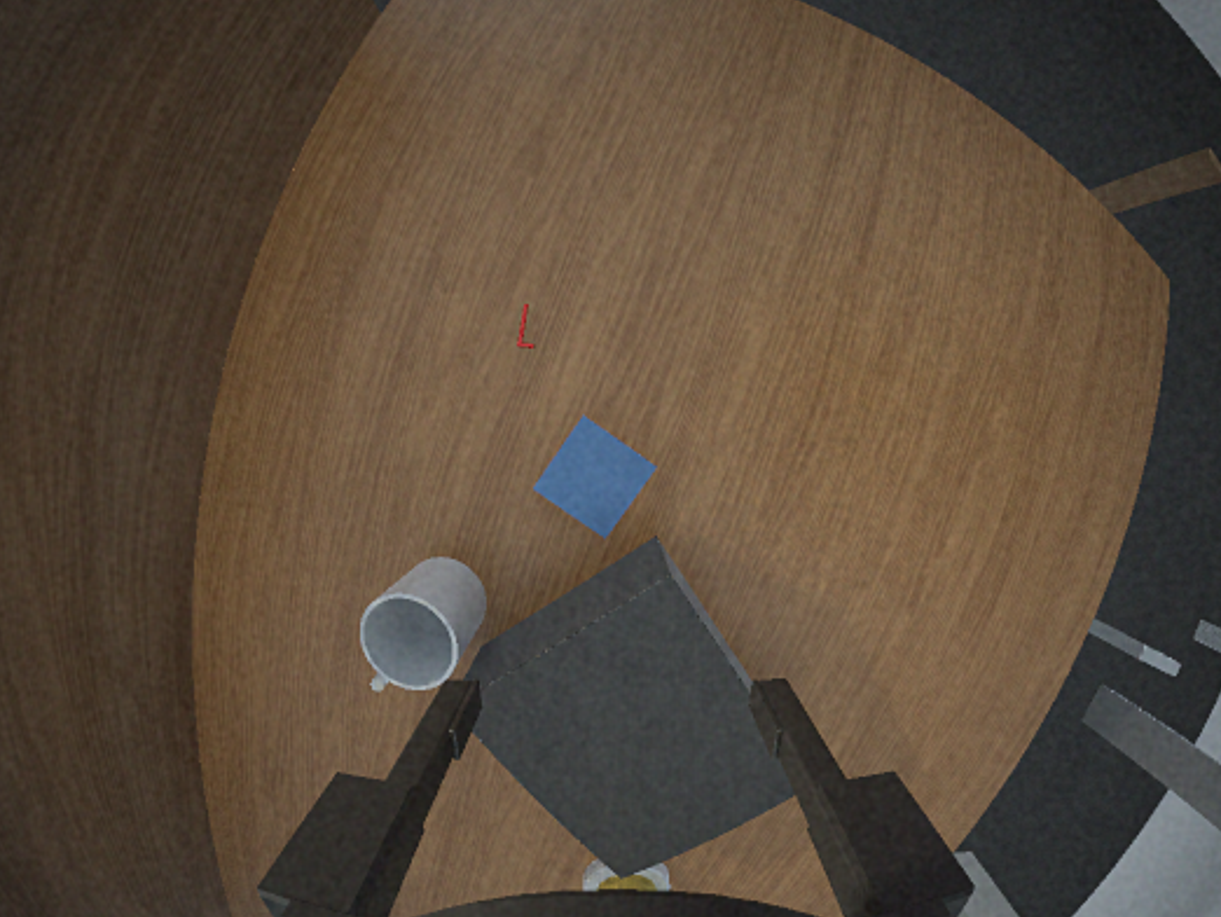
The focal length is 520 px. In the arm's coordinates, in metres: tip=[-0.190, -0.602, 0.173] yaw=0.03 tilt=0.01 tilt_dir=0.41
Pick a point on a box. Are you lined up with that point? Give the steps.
Box: at (628, 716)
Where the gripper would land: (612, 536)
Gap right in the image ≈ 0.009 m
Gap up in the image ≈ -0.094 m
Image right, in the arm's axes = (cos(yaw), sin(yaw)) = (cos(0.03), sin(0.03)) = (1.000, 0.030)
Image up, in the arm's axes = (-sin(yaw), cos(yaw)) = (-0.030, 1.000)
Move = gap right · image right + gap up · image up = 0.009 · (1.000, 0.030) + (-0.094) · (-0.030, 1.000) = (0.012, -0.094) m
New position = tip + move = (-0.190, -0.602) + (0.012, -0.094) = (-0.178, -0.696) m
Distance to move = √(0.012² + (-0.094)²) = 0.095 m
Lined up (within 0.02 m)? 0.095 ≥ 0.02, so no
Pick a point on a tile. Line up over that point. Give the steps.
Tile: at (595, 478)
Where the gripper would land: (612, 536)
Gap right in the image ≈ -0.012 m
Gap up in the image ≈ 0.044 m
Image right, in the arm's axes = (cos(yaw), sin(yaw)) = (cos(0.03), sin(0.03)) = (1.000, 0.030)
Image up, in the arm's axes = (-sin(yaw), cos(yaw)) = (-0.030, 1.000)
Move = gap right · image right + gap up · image up = -0.012 · (1.000, 0.030) + 0.044 · (-0.030, 1.000) = (-0.013, 0.044) m
New position = tip + move = (-0.190, -0.602) + (-0.013, 0.044) = (-0.203, -0.558) m
Distance to move = √((-0.013)² + 0.044²) = 0.046 m
Lined up already (within 0.02 m)? 0.046 ≥ 0.02, so no
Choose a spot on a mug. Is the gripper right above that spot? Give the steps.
Mug: at (415, 632)
Where the gripper would land: (612, 536)
Gap right in the image ≈ -0.155 m
Gap up in the image ≈ -0.073 m
Image right, in the arm's axes = (cos(yaw), sin(yaw)) = (cos(0.03), sin(0.03)) = (1.000, 0.030)
Image up, in the arm's axes = (-sin(yaw), cos(yaw)) = (-0.030, 1.000)
Move = gap right · image right + gap up · image up = -0.155 · (1.000, 0.030) + (-0.073) · (-0.030, 1.000) = (-0.153, -0.078) m
New position = tip + move = (-0.190, -0.602) + (-0.153, -0.078) = (-0.343, -0.680) m
Distance to move = √((-0.153)² + (-0.078)²) = 0.172 m
Lined up (within 0.02 m)? 0.172 ≥ 0.02, so no
